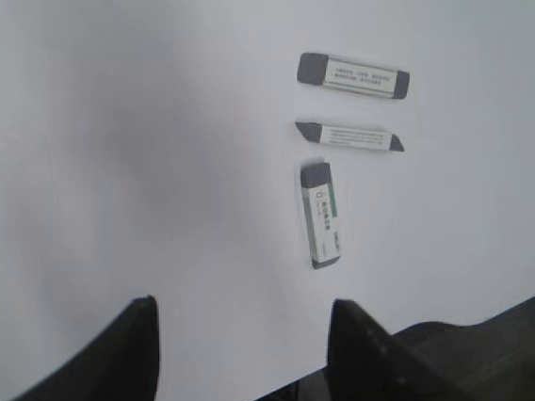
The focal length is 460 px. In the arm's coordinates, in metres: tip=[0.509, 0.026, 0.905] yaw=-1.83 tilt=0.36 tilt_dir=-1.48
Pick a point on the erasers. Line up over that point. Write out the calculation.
Erasers: pixel (323, 213)
Spot straight below the gripper: (156, 214)
Gap right in the picture ~ 0.094 m
Gap up in the picture ~ -0.004 m
Picture right, in the arm's axes = (cos(yaw), sin(yaw)) = (cos(-1.83), sin(-1.83)) = (-0.256, -0.967)
Picture up, in the arm's axes = (-sin(yaw), cos(yaw)) = (0.967, -0.256)
Move = gap right * picture right + gap up * picture up = 0.094 * (-0.256, -0.967) + (-0.004) * (0.967, -0.256) = (-0.028, -0.090) m
New position = tip + move = (0.509, 0.026) + (-0.028, -0.090) = (0.481, -0.064) m
Length of the move = sqrt((-0.028)**2 + (-0.090)**2) = 0.094 m
Lined up before moving (within 0.02 m)? 0.094 >= 0.02, so no
